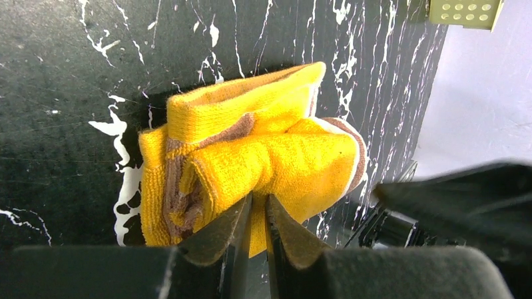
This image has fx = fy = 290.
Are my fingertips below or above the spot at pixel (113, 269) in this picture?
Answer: above
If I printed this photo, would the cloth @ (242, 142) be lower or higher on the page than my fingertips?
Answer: higher
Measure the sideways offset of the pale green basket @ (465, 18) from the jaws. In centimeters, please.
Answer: right 28.9 centimeters
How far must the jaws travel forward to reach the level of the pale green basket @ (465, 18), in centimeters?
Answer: 33.3 centimeters
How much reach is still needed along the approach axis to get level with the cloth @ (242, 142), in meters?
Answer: 0.007 meters
